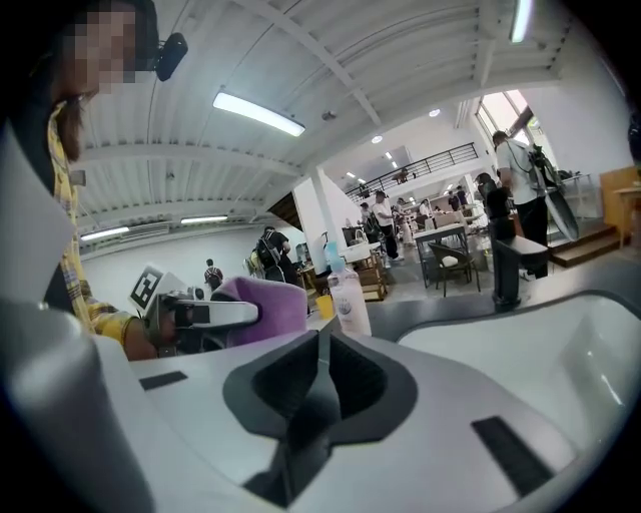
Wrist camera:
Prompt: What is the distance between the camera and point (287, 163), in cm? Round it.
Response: It's roughly 282 cm from the lens.

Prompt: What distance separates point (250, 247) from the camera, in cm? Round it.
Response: Close to 495 cm.

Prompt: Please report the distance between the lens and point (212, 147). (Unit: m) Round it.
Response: That's 1.66 m.

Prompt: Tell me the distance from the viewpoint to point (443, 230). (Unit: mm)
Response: Around 1696 mm.

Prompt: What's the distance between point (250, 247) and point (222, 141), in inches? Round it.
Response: ~147 in

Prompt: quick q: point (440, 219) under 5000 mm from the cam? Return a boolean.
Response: true

